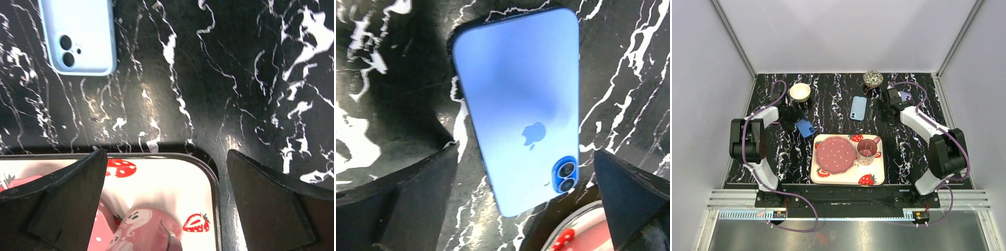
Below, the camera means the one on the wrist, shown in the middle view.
- how far ahead of the gripper tips is the phone at (x=520, y=107) along its axis
In inches, please.
= 0.8
- Side offset from my fingertips to the phone at (x=520, y=107), in inches?
= left by 0.1
